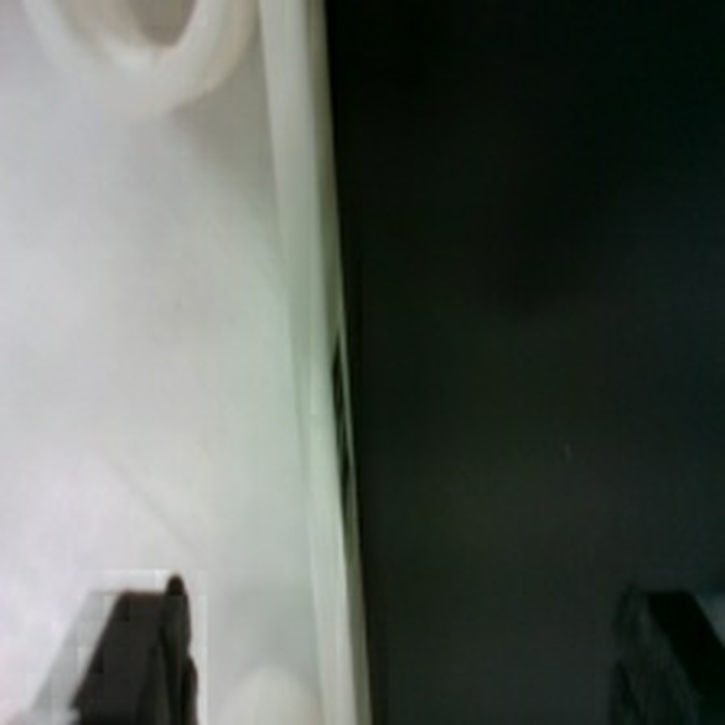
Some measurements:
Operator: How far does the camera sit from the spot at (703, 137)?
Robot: 10.2 centimetres or so.
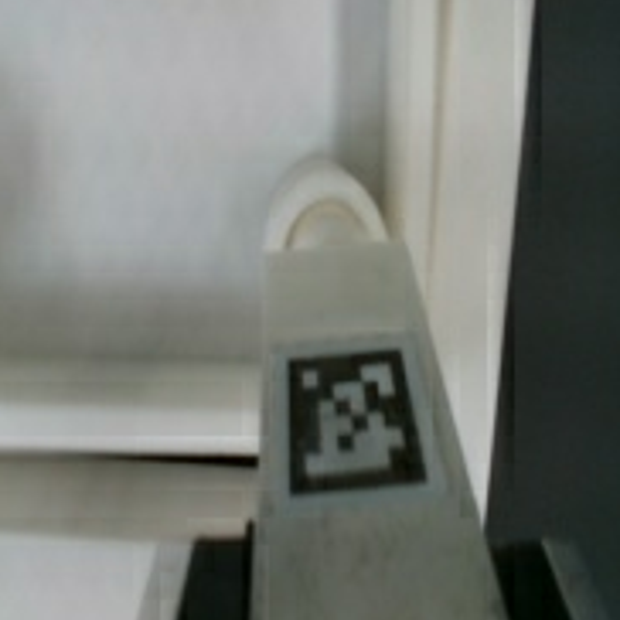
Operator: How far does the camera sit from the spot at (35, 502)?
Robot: 13.7 centimetres or so.
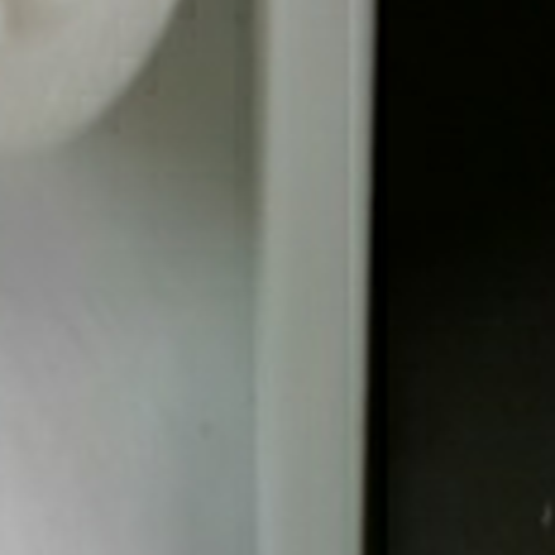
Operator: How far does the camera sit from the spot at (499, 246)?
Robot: 9.4 centimetres or so.
